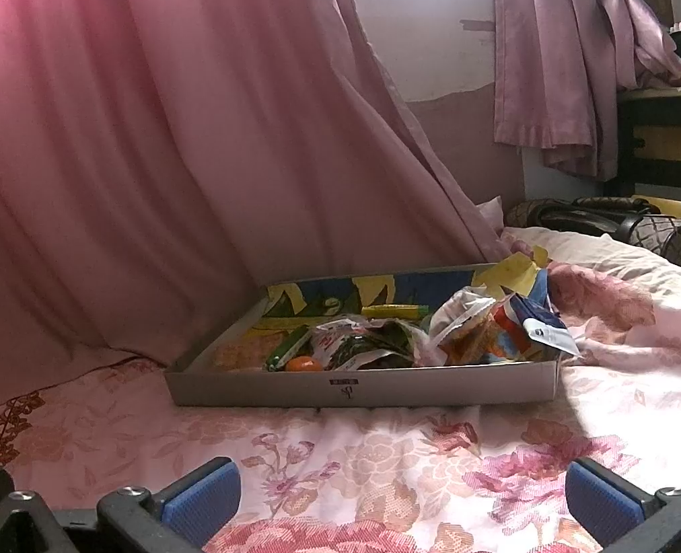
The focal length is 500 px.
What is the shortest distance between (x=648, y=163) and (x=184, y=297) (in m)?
0.845

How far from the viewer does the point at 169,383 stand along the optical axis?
0.456 meters

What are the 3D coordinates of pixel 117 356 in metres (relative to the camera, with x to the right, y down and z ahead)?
(-0.277, 0.090, 0.572)

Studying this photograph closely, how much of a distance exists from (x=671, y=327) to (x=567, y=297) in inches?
5.48

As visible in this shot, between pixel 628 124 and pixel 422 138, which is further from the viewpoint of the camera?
pixel 628 124

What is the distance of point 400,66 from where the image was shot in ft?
2.563

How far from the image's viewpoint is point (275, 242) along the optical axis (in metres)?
0.654

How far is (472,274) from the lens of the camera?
0.593 meters

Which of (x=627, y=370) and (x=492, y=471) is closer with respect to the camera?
(x=492, y=471)

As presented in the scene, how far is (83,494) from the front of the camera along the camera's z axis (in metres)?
0.322

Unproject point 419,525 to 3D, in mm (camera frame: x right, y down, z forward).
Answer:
(44, 144, 264)

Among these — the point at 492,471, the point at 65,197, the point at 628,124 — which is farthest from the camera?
the point at 628,124

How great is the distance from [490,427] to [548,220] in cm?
47.3

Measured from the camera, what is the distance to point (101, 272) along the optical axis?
1.936 ft

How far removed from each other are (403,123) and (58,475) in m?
0.527

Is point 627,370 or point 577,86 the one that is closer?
point 627,370

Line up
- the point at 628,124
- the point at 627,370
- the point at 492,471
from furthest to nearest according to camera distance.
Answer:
1. the point at 628,124
2. the point at 627,370
3. the point at 492,471

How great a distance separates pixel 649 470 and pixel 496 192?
0.676m

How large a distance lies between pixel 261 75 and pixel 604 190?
2.321ft

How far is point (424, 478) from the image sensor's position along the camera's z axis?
29.7 centimetres

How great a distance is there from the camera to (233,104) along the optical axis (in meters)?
0.593

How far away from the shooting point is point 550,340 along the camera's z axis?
334 millimetres

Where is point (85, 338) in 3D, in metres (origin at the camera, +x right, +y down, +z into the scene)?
(-0.343, 0.071, 0.608)
